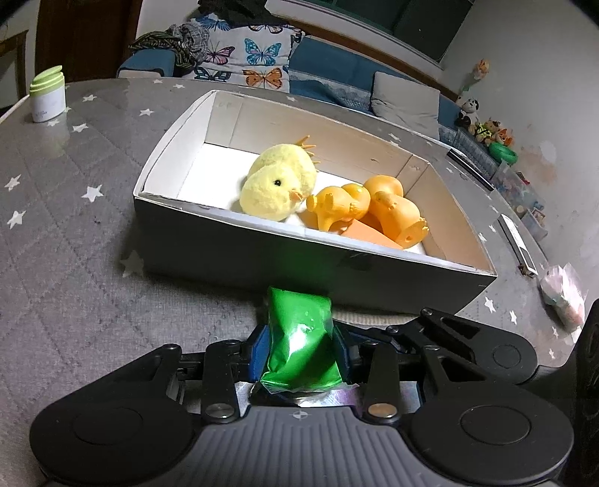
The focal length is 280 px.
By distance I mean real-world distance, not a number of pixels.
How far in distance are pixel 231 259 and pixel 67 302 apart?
0.126 m

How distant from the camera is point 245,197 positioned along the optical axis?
0.707 ft

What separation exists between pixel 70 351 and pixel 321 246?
172 mm

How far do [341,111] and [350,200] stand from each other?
394mm

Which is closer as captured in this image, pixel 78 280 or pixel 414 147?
pixel 78 280

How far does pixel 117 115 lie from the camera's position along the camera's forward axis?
0.284 meters

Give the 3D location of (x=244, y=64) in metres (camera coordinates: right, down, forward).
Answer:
(-0.308, -1.066, 1.185)

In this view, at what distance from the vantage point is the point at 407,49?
1.952m

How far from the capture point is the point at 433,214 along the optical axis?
302 millimetres

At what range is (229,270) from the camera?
0.173 meters

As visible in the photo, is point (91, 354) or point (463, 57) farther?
point (463, 57)

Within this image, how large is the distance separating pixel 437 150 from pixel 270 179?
60.7cm

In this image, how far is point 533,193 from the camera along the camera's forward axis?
1424 millimetres

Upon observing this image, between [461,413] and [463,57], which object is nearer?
[461,413]

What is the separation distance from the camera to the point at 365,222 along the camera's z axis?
0.888 feet

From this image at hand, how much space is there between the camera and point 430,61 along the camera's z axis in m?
2.096

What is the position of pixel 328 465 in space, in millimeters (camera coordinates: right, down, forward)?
(5, 40, 44)

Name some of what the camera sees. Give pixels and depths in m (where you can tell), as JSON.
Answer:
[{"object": "white cardboard box", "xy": [261, 255], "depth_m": 0.160}, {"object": "green plastic packet", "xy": [300, 337], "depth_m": 0.151}, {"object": "pink-and-white packet", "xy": [565, 296]}, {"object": "yellow plush chick", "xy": [276, 186], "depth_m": 0.210}, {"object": "green lid", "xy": [47, 77]}]
